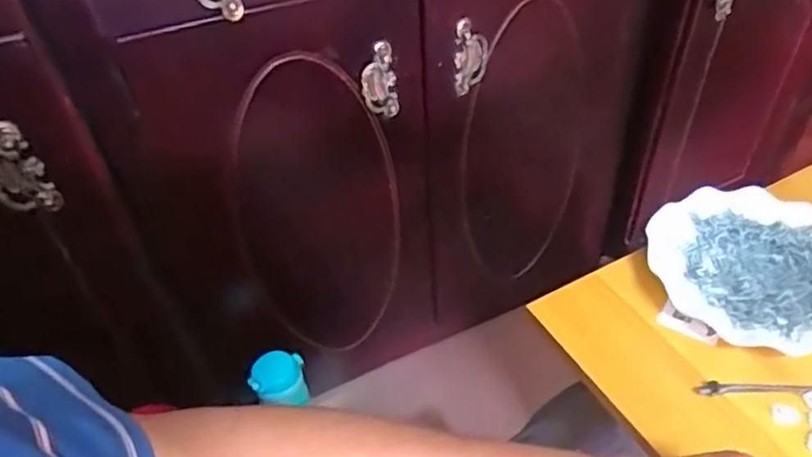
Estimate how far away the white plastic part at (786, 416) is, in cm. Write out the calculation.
Endpoints: (771, 416), (802, 416)
Actual size ≈ 2.3 cm
Size in the image = 802 − 771 = 31 px
Focal length ≈ 660 px
Distance from the camera = focal length × actual size / size in the image = 660 × 2.3 / 31 = 49.0 cm
